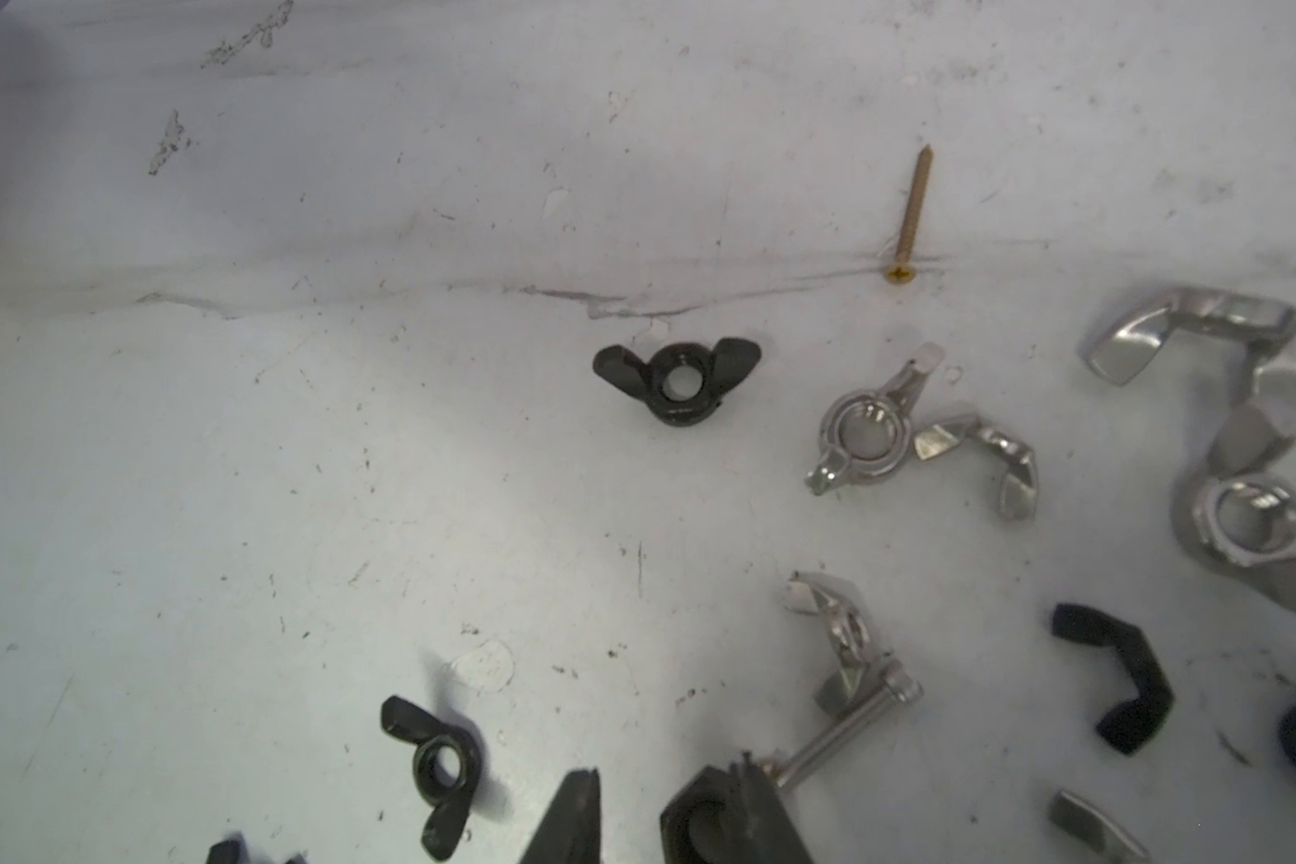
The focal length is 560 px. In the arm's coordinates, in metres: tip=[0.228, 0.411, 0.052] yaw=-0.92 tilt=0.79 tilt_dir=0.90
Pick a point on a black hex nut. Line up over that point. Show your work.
Black hex nut: at (690, 844)
Spot straight below the gripper: (687, 760)
Gap right in the image ~ 0.000 m
Gap up in the image ~ -0.014 m
Image right, in the arm's axes = (cos(yaw), sin(yaw)) = (cos(-0.92), sin(-0.92)) = (0.606, -0.796)
Image up, in the arm's axes = (-sin(yaw), cos(yaw)) = (0.796, 0.606)
Move = gap right * image right + gap up * image up = 0.000 * (0.606, -0.796) + (-0.014) * (0.796, 0.606) = (-0.011, -0.008) m
Goal = tip + move = (0.228, 0.411) + (-0.011, -0.008) = (0.217, 0.403) m
Length of the move = sqrt((-0.011)**2 + (-0.008)**2) = 0.014 m
Lined up before moving (within 0.02 m)? 0.014 < 0.02, so yes
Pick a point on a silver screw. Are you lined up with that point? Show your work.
Silver screw: at (841, 726)
Spot straight below the gripper: (687, 760)
Gap right in the image ~ 0.033 m
Gap up in the image ~ 0.007 m
Image right, in the arm's axes = (cos(yaw), sin(yaw)) = (cos(-0.92), sin(-0.92)) = (0.606, -0.796)
Image up, in the arm's axes = (-sin(yaw), cos(yaw)) = (0.796, 0.606)
Move = gap right * image right + gap up * image up = 0.033 * (0.606, -0.796) + 0.007 * (0.796, 0.606) = (0.026, -0.022) m
Goal = tip + move = (0.228, 0.411) + (0.026, -0.022) = (0.254, 0.389) m
Length of the move = sqrt(0.026**2 + (-0.022)**2) = 0.034 m
Lined up (within 0.02 m)? 0.034 >= 0.02, so no
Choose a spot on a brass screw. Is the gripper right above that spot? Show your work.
Brass screw: at (909, 214)
Spot straight below the gripper: (687, 760)
Gap right in the image ~ 0.062 m
Gap up in the image ~ 0.123 m
Image right, in the arm's axes = (cos(yaw), sin(yaw)) = (cos(-0.92), sin(-0.92)) = (0.606, -0.796)
Image up, in the arm's axes = (-sin(yaw), cos(yaw)) = (0.796, 0.606)
Move = gap right * image right + gap up * image up = 0.062 * (0.606, -0.796) + 0.123 * (0.796, 0.606) = (0.135, 0.025) m
Goal = tip + move = (0.228, 0.411) + (0.135, 0.025) = (0.363, 0.436) m
Length of the move = sqrt(0.135**2 + 0.025**2) = 0.137 m
Lined up (within 0.02 m)? 0.137 >= 0.02, so no
